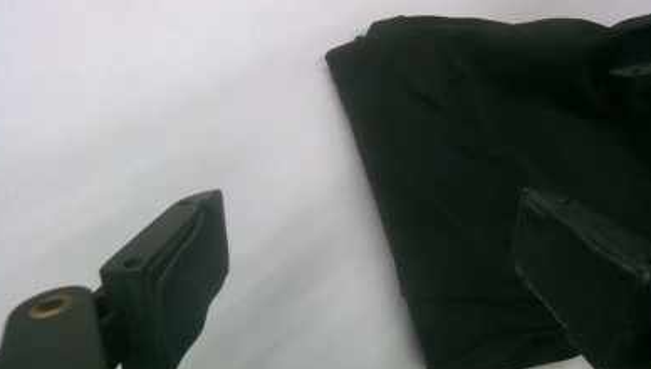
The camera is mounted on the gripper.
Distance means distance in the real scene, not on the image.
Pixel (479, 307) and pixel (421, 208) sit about 5.0 centimetres from each other.
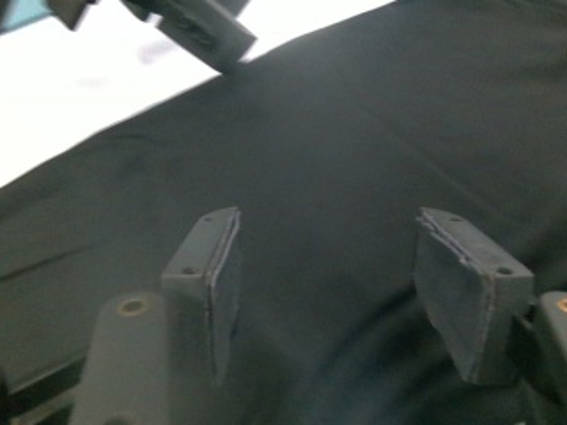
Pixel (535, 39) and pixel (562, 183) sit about 10.0 centimetres from each other.
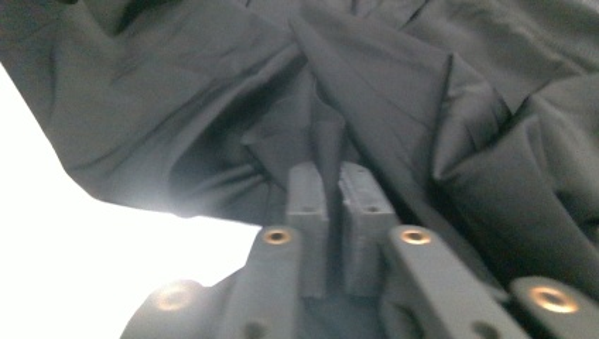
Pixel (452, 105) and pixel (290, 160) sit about 9.2 centimetres from each other.
